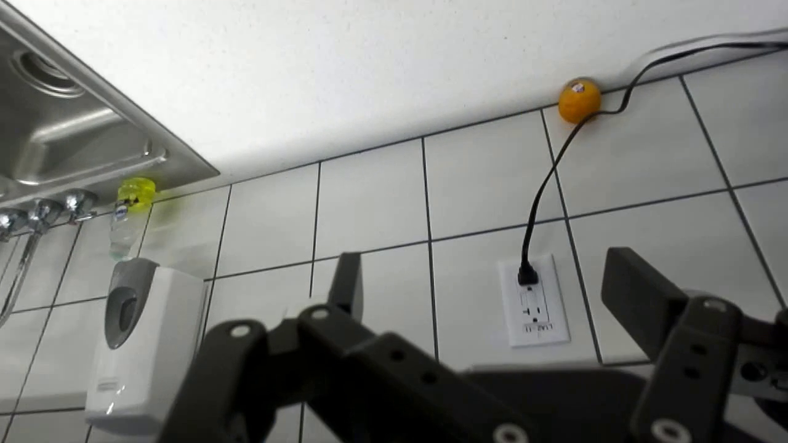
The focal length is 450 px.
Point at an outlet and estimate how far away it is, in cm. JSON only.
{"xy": [536, 301], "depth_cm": 59.3}
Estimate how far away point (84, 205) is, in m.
0.925
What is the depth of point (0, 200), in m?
0.919
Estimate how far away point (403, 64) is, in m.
0.652
